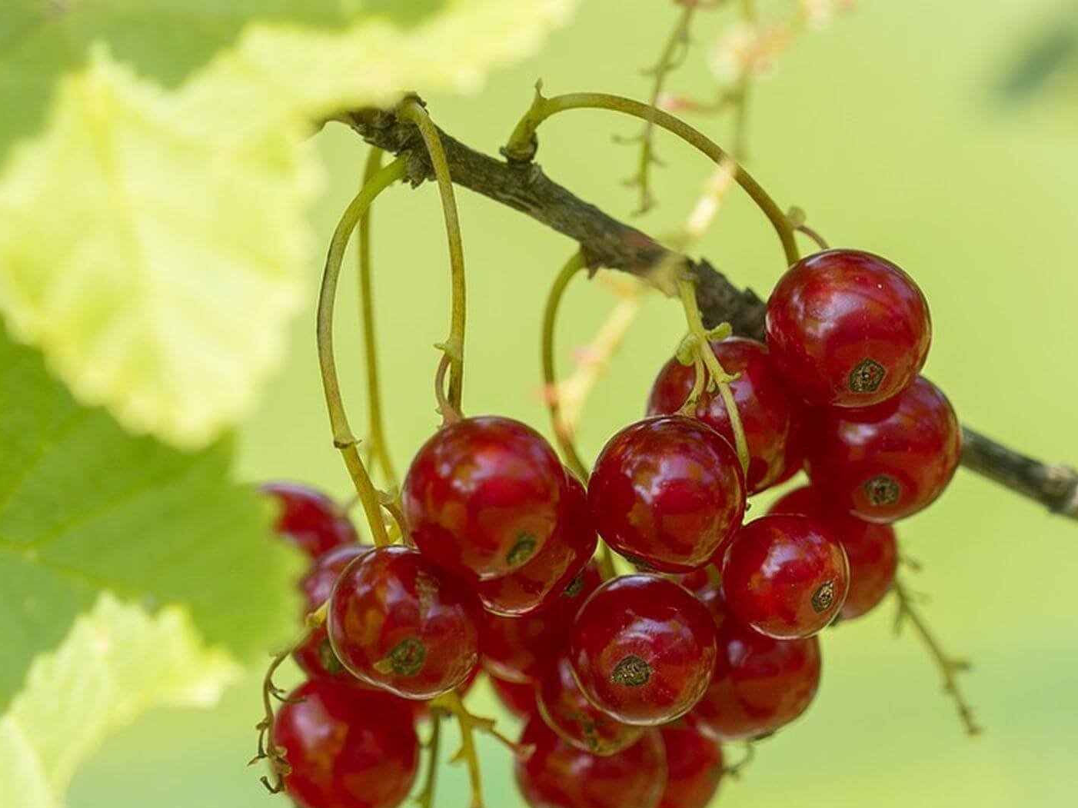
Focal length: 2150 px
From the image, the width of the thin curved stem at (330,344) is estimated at 1 mm.
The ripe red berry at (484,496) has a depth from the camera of 108 mm.
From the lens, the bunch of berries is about 119 mm away.
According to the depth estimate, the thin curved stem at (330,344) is 109 mm from the camera.
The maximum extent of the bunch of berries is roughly 42 mm.
